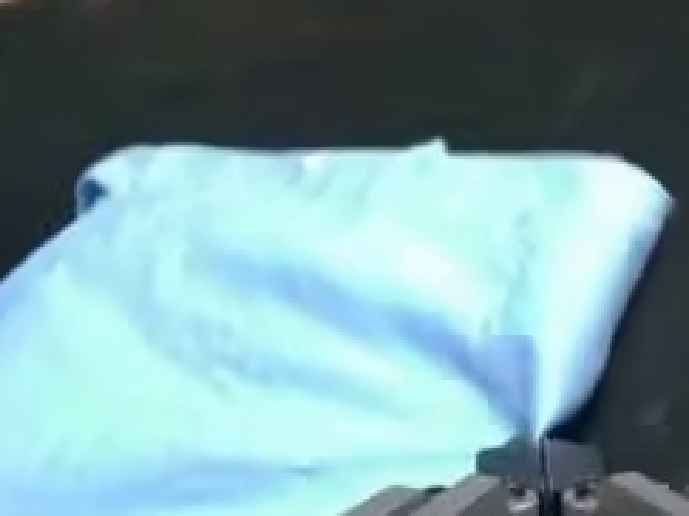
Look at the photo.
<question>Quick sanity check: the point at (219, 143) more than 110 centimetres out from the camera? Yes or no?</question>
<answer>No</answer>
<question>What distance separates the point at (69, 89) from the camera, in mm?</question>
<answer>Approx. 623 millimetres</answer>
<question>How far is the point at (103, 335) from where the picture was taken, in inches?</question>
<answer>Approx. 12.0 inches</answer>
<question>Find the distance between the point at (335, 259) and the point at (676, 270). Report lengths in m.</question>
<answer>Approx. 0.100 metres</answer>
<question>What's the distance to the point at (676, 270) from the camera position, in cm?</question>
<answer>Approx. 26.3 centimetres</answer>
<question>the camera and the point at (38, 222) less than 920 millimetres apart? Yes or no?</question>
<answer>Yes</answer>
